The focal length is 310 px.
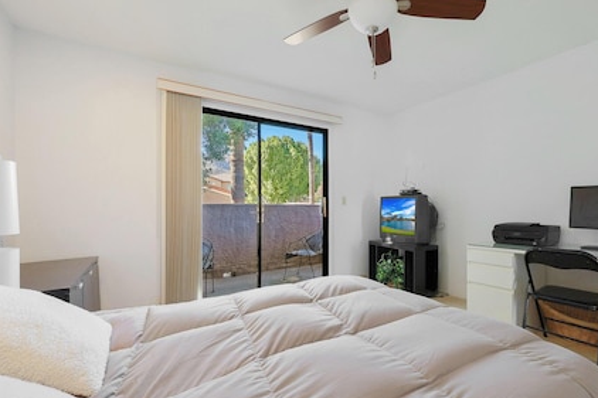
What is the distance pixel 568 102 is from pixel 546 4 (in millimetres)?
1020

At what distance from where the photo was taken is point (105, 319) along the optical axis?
52.7 inches

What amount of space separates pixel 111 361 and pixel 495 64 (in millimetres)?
3479

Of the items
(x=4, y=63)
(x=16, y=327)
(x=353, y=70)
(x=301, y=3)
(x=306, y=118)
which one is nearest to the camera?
(x=16, y=327)

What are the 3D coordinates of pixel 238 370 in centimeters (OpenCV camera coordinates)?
(-16, 49, 89)

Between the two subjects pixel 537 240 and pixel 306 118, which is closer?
pixel 537 240

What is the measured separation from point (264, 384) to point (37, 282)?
1772mm

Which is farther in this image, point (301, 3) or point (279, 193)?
point (279, 193)

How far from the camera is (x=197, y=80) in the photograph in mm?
3239

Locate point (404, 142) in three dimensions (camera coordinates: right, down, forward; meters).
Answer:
(1.49, -0.77, 4.15)

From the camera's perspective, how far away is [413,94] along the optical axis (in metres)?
3.61

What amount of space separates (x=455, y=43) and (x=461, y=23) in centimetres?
29

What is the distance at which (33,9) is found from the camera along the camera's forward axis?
242 cm

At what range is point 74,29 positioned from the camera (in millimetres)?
2630

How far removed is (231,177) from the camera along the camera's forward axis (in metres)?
3.67

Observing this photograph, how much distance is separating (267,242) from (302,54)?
208 centimetres

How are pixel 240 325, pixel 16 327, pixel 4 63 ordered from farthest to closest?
pixel 4 63 → pixel 240 325 → pixel 16 327

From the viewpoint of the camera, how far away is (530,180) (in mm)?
2758

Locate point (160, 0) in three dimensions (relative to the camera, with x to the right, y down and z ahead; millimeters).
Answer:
(-859, -1277, 2212)

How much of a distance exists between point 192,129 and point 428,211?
2713 mm

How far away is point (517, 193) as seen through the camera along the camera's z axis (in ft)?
9.38

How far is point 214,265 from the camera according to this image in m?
3.68

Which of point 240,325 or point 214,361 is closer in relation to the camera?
point 214,361
